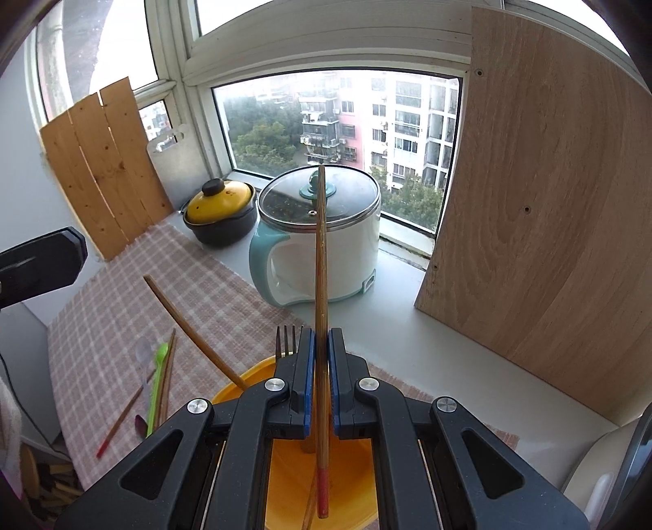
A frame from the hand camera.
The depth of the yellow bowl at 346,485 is 203 millimeters.
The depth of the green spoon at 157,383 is 296 millimeters.
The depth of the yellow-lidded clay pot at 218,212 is 446 millimeters.
